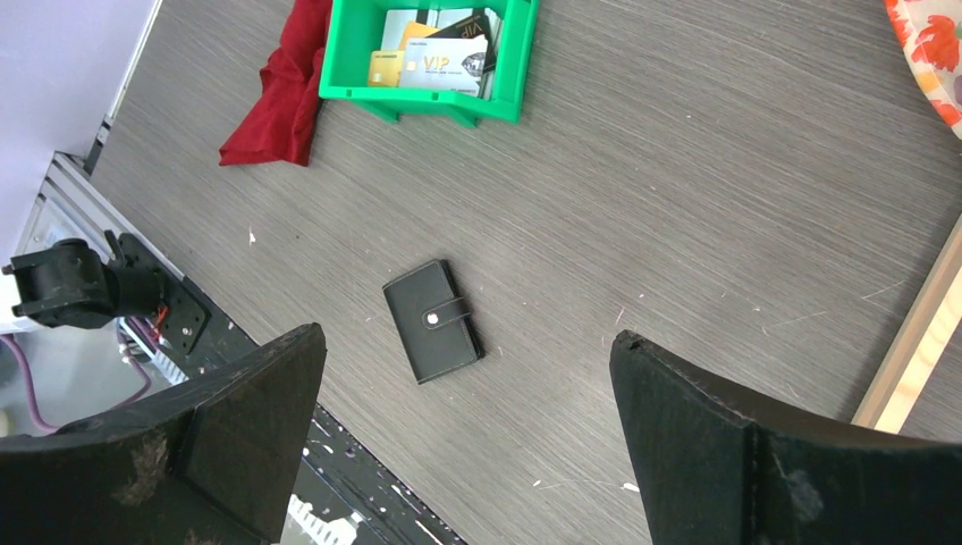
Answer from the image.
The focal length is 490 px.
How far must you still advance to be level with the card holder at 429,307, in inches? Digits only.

7.8

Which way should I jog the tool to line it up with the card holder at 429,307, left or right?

left

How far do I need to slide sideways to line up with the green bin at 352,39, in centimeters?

11.3 left

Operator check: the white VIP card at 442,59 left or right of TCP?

left

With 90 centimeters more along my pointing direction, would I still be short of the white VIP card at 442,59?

Nope

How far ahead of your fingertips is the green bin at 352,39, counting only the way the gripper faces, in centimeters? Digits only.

39.1

